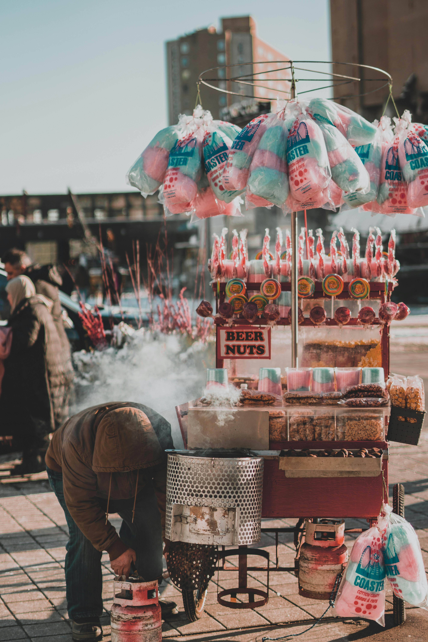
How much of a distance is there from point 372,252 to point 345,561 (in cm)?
200

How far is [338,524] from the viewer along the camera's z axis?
322cm

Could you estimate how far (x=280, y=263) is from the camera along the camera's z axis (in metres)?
4.02

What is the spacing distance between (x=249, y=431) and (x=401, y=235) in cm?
2497

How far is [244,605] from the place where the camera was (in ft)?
10.6

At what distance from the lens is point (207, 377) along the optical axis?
11.4ft

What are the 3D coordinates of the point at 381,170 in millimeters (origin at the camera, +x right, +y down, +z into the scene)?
(959, -861, 3594)

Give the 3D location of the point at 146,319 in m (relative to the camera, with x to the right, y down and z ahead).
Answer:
(-0.89, -0.01, 8.29)

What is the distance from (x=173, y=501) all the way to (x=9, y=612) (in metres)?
1.37

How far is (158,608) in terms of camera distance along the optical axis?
2.92m

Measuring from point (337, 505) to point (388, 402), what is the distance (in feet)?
1.87

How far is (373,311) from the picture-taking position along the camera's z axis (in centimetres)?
380

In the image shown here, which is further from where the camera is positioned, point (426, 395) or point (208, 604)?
point (426, 395)

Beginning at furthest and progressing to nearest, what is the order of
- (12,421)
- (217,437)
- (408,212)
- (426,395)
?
(426,395) → (12,421) → (408,212) → (217,437)

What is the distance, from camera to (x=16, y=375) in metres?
6.04

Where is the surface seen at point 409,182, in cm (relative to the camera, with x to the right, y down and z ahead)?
(107, -76, 345)

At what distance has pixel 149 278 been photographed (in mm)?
6555

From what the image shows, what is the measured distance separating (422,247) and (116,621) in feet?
82.9

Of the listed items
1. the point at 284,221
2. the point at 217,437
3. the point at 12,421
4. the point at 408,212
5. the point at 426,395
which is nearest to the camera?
the point at 217,437

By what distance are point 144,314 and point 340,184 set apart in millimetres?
5550

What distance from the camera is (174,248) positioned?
26.0 meters

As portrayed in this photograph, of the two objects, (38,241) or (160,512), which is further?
(38,241)

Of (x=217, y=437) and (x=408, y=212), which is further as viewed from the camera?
(x=408, y=212)
